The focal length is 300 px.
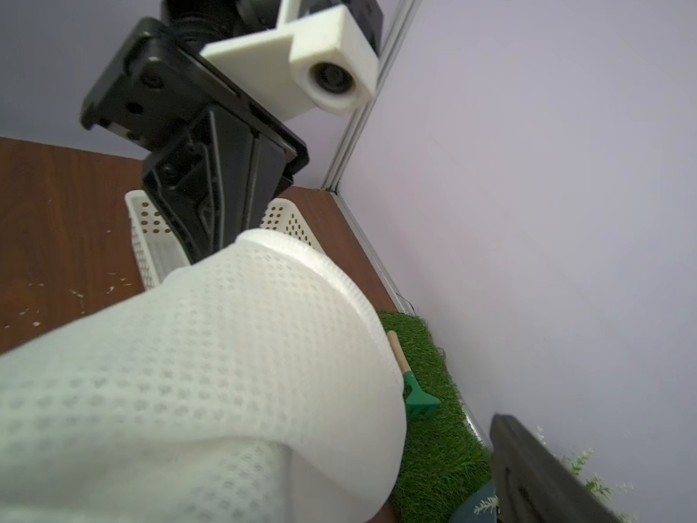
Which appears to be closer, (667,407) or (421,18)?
(667,407)

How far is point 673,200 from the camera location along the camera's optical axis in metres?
0.316

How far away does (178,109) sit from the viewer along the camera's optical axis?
0.160 metres

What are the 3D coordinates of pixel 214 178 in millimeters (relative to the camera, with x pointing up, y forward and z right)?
(40, 161, -68)

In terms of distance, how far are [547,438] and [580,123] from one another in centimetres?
43.8

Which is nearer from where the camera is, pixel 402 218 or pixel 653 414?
pixel 653 414

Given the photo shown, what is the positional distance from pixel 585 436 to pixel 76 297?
28.03 inches

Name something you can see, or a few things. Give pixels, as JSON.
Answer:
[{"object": "mesh", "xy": [165, 389]}]

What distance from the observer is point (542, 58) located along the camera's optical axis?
441 millimetres

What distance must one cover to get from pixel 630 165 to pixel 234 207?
47.0 cm

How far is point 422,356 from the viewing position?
592mm

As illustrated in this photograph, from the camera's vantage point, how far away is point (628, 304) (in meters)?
0.350

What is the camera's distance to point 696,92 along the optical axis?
0.986 ft

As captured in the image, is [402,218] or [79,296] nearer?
[79,296]

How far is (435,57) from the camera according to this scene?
2.019 ft

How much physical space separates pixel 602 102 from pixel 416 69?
0.391 meters

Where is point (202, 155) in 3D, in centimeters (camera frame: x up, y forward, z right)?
(5.3, 17.0, -7.7)

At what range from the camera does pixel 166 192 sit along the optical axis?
18.0 centimetres
